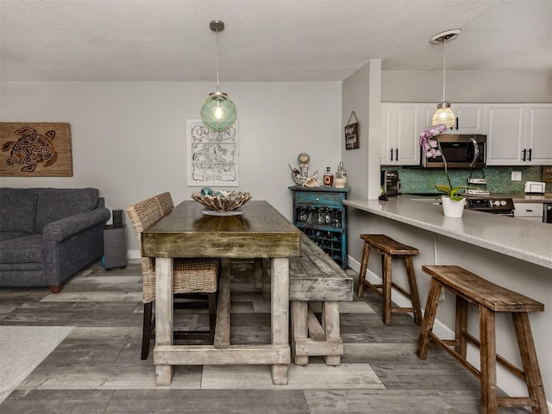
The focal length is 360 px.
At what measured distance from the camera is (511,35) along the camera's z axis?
311cm

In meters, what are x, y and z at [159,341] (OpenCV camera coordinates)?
(-0.64, 0.75, 1.99)

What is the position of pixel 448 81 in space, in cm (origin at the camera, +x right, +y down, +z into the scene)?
(205, -148, 425)

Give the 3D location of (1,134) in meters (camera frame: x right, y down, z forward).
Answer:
(-3.50, -0.92, 4.58)

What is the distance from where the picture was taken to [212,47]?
3.35m

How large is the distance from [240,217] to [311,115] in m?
2.71

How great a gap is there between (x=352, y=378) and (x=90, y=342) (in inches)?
68.0

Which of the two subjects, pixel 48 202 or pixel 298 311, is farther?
pixel 48 202

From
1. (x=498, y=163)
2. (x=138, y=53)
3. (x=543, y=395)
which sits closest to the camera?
(x=543, y=395)

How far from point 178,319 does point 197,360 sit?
97 centimetres

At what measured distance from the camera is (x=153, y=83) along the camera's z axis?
4.62 metres

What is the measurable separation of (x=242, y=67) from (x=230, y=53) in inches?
19.1

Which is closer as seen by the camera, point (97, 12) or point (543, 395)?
point (543, 395)

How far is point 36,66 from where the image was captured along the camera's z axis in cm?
391

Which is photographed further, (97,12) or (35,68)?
(35,68)

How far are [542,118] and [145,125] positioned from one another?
486 centimetres

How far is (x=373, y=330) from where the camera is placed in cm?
262

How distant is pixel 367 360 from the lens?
7.22 ft

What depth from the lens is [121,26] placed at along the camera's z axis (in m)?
2.85

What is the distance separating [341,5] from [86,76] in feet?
10.7

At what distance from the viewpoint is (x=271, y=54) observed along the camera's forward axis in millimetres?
3566

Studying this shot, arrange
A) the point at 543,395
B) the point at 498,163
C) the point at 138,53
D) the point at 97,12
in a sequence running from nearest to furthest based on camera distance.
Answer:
the point at 543,395 < the point at 97,12 < the point at 138,53 < the point at 498,163

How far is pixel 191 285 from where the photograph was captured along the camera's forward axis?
7.16 ft
